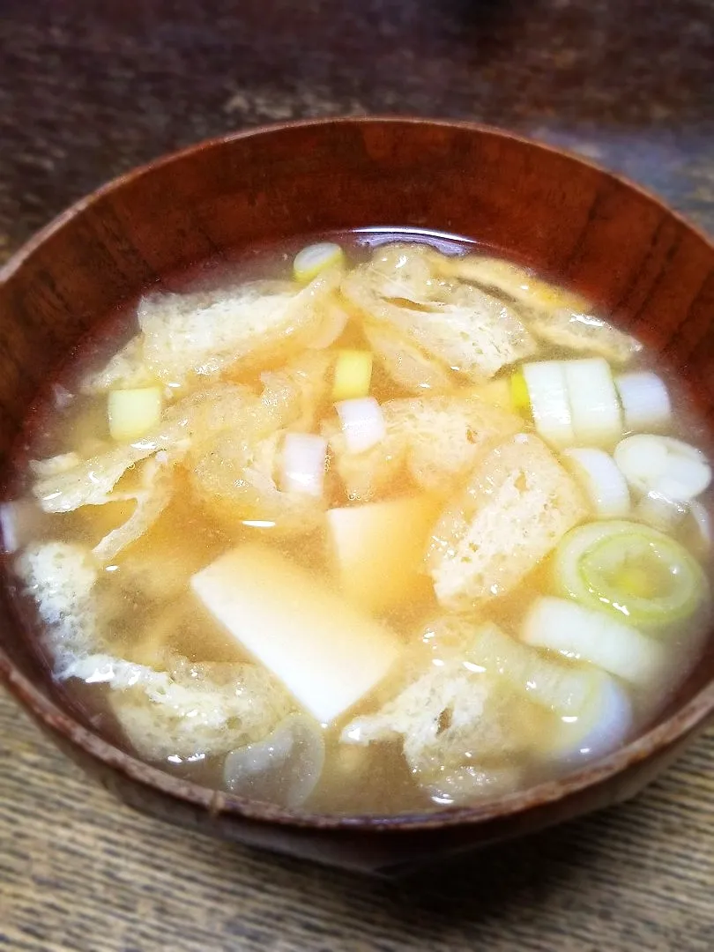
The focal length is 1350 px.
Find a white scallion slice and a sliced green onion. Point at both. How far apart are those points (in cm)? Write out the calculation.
White scallion slice: pixel (629, 573), depth: about 18.7 cm
Sliced green onion: pixel (593, 640), depth: about 18.1 cm
Gap in the image plane: about 1.0 cm
Depth gap = 18.7 - 18.1 = 0.6 cm
Total distance = sqrt(gap in the image plane^2 + depth gap^2) = sqrt(1.0^2 + 0.6^2) = 1.2 cm
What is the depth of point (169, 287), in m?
0.22
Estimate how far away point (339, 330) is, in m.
0.22
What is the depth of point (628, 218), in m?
0.20
